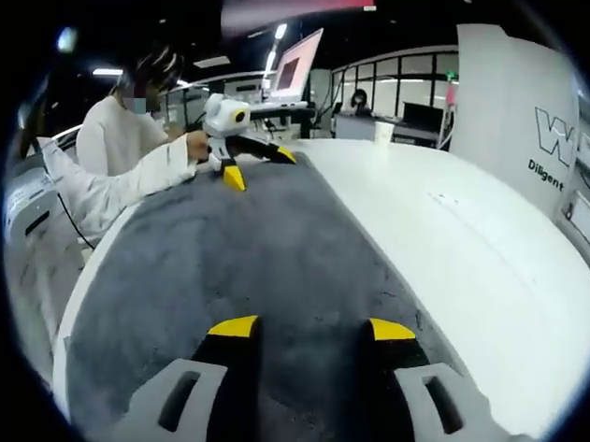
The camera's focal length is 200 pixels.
Prompt: Of point x=411, y=270 and the cup near x=383, y=133, which one is farther from the camera?
Response: the cup near x=383, y=133

Prompt: Of point x=183, y=295 and point x=453, y=136, which one is farther from the camera?
Response: point x=453, y=136

Prompt: Of point x=199, y=154 and point x=332, y=363, which one is farther from the camera?
Response: point x=199, y=154

Prompt: Of point x=380, y=228 and point x=259, y=287, which one is farther from the camera?
Response: point x=380, y=228

Prompt: what is distance between point x=183, y=295 and the cup near x=383, y=133
Response: 0.735 metres

Prompt: Between point x=411, y=270 and point x=259, y=287, how far is it?
Response: 0.133 metres

Prompt: How far would I have to move to get from point x=199, y=154 to point x=380, y=228 in a straight line?
Response: 0.362 metres

